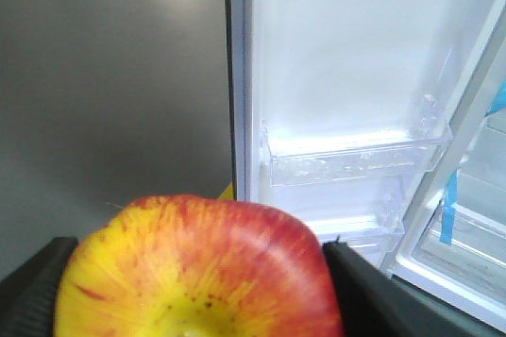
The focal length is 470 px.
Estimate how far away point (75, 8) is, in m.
2.435
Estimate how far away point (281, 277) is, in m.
0.096
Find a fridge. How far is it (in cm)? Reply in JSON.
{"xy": [368, 48], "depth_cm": 65.6}
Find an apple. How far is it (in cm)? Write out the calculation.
Location: (198, 296)
Edges: (58, 296), (334, 296)
Span in pixels = 334 - 58 = 276 px
Actual span ~ 5.7 cm
Depth = focal length * actual span / span in pixels = 470 * 5.7 / 276 = 9.7 cm
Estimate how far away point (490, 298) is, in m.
1.195
